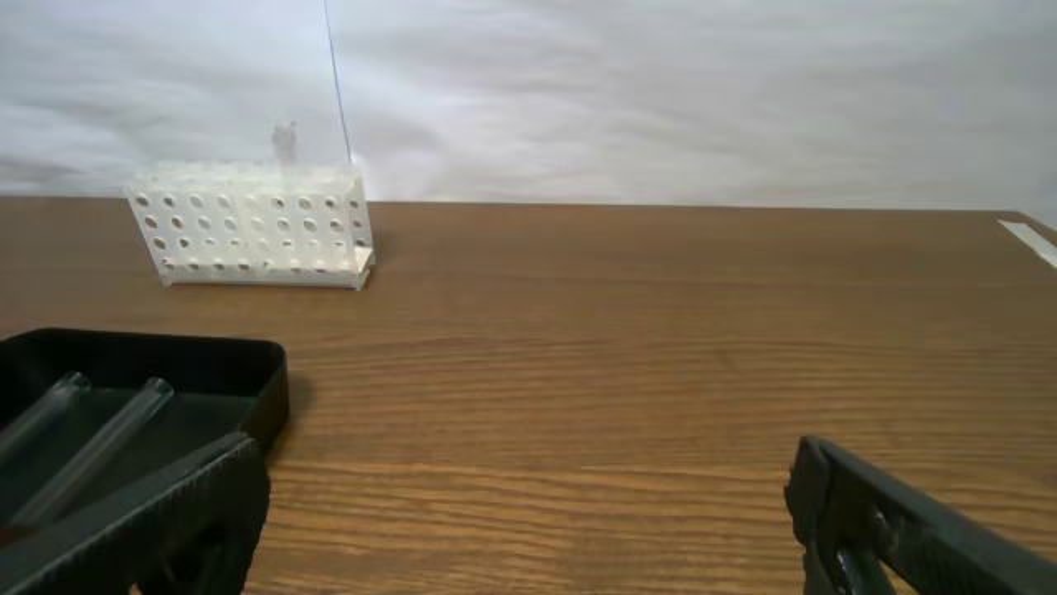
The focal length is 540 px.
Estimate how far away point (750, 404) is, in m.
0.347
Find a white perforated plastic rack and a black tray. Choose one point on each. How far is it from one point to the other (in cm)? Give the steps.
White perforated plastic rack: pixel (243, 222), depth ≈ 44.3 cm
Black tray: pixel (225, 372), depth ≈ 33.9 cm
Difference across the image ≈ 11.9 cm
Depth difference = 44.3 - 33.9 = 10.4 cm
Straight-line distance = √(difference across the image² + depth difference²) = √(11.9² + 10.4²) = 15.8 cm
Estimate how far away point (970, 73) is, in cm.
53.6
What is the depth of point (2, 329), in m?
0.409
